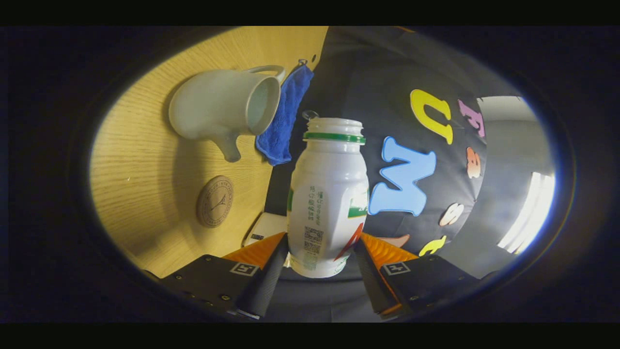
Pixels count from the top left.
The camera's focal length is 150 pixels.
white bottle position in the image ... (329, 193)
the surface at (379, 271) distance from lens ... 2.7 inches
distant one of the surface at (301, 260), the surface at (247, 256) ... the surface at (301, 260)
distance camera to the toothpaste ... not in this picture
